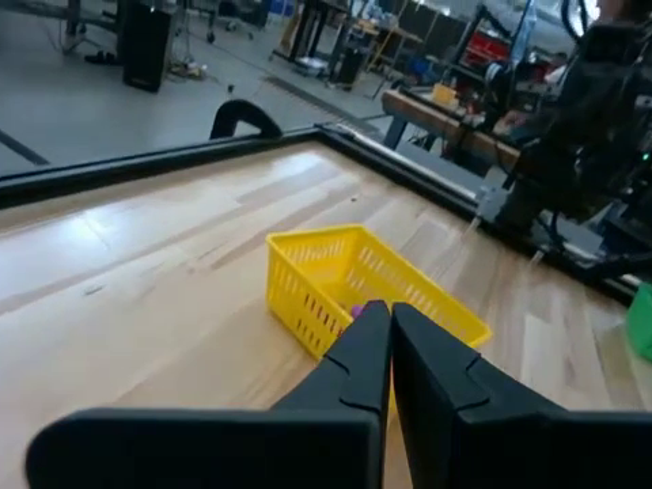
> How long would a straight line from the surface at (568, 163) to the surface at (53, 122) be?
2.590 m
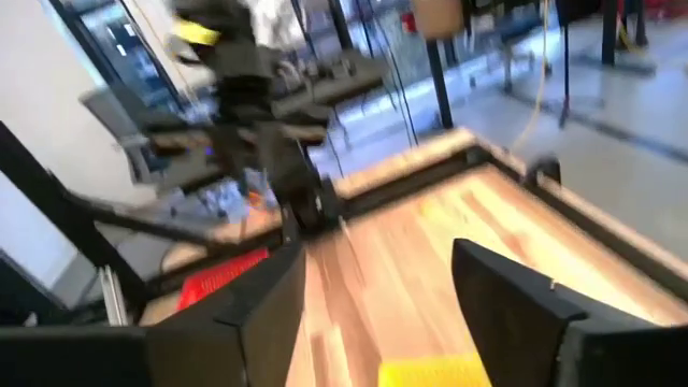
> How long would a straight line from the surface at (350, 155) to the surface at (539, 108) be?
1.482 m
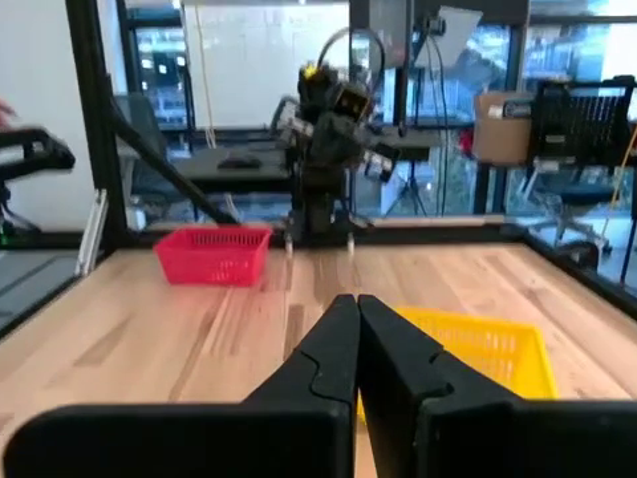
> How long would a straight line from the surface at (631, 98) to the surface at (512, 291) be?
2.178 m
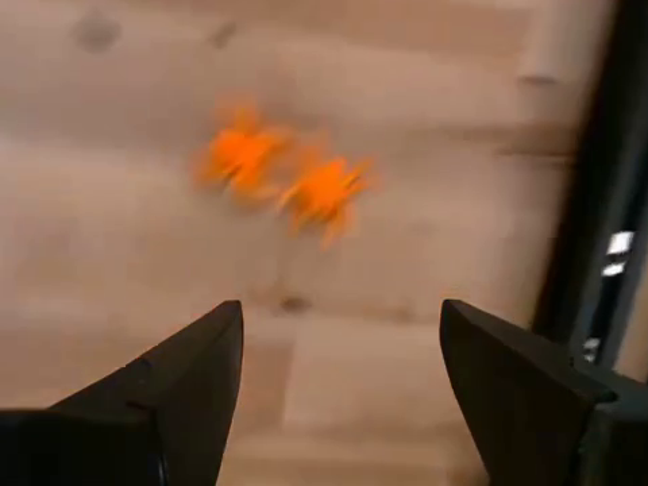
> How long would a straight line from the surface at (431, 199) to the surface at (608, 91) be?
0.067 m
